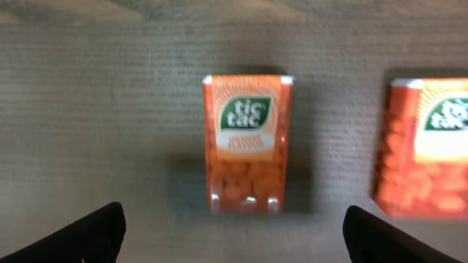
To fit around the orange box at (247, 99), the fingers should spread 1.4 in.
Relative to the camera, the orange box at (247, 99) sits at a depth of 3.9 in.
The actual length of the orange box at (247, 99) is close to 2.5 in.
